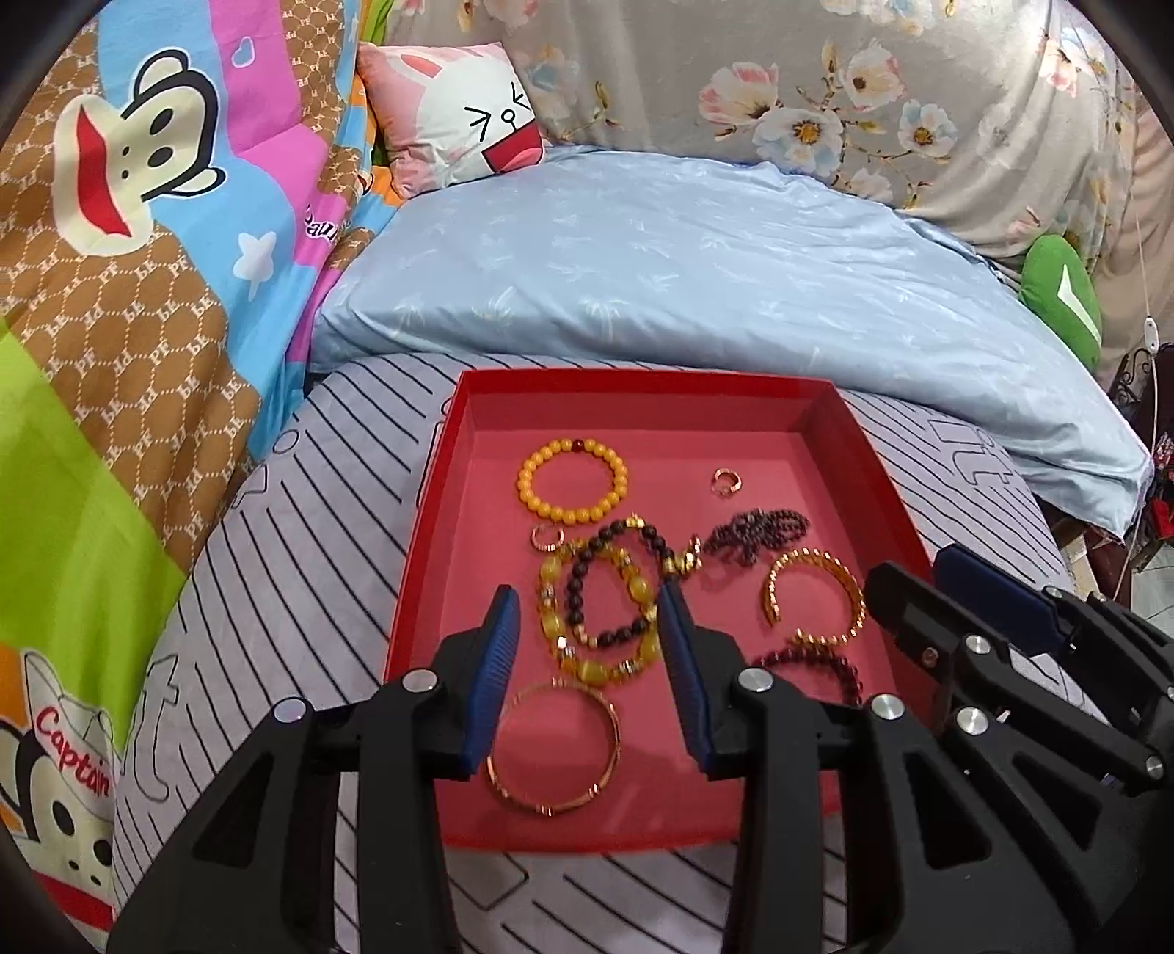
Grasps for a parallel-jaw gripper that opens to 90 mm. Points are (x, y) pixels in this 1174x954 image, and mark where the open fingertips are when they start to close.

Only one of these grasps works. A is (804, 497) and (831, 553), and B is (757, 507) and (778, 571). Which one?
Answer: B

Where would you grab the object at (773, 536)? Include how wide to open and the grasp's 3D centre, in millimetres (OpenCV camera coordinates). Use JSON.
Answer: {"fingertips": [[687, 526], [824, 540]], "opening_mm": 84, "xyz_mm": [97, 32, 238]}

